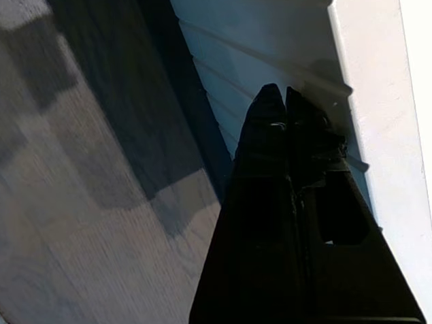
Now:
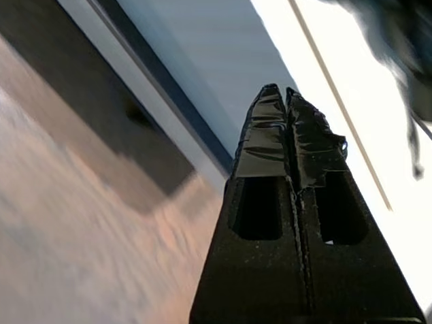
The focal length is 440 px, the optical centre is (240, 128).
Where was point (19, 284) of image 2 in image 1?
[147, 259]
